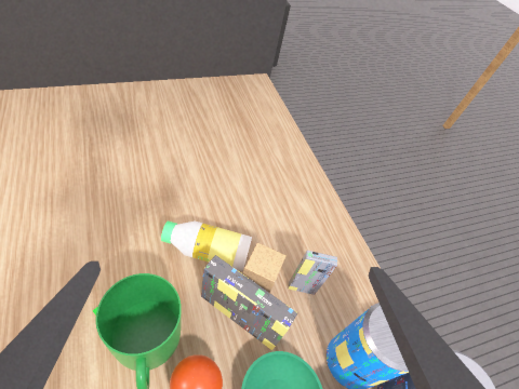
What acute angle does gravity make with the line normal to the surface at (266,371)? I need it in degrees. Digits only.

46

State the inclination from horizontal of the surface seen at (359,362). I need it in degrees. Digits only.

90

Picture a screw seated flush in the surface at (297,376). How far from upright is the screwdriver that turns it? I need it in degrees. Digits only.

48

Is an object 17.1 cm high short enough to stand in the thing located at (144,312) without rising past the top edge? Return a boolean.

False

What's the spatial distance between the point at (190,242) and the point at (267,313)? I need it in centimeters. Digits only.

14.6

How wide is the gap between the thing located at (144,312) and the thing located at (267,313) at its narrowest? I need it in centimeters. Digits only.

3.8

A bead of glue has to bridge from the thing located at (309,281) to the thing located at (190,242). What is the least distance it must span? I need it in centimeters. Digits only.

6.8

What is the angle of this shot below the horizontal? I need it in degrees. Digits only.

51

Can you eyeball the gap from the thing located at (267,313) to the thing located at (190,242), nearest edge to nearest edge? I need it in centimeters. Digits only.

2.1

